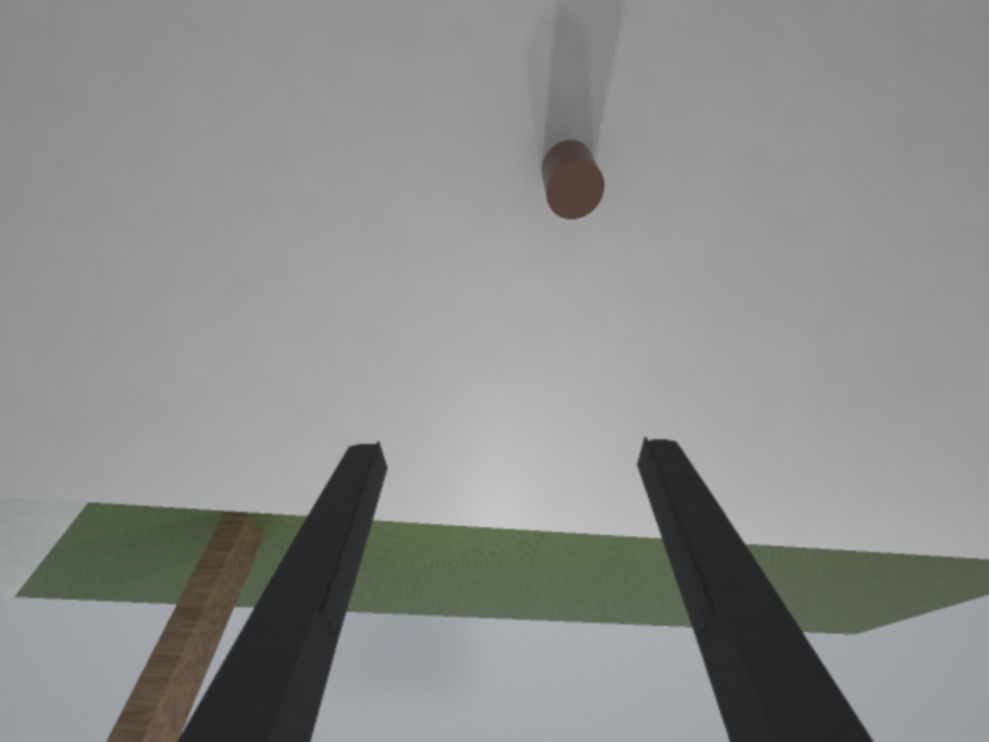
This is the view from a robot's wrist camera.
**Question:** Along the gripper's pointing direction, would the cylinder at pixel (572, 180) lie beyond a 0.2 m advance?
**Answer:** no

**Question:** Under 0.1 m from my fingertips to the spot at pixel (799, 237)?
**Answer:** no

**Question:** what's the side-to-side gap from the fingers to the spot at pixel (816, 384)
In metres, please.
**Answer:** right: 0.224

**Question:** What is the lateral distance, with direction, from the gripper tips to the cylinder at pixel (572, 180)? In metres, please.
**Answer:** right: 0.026

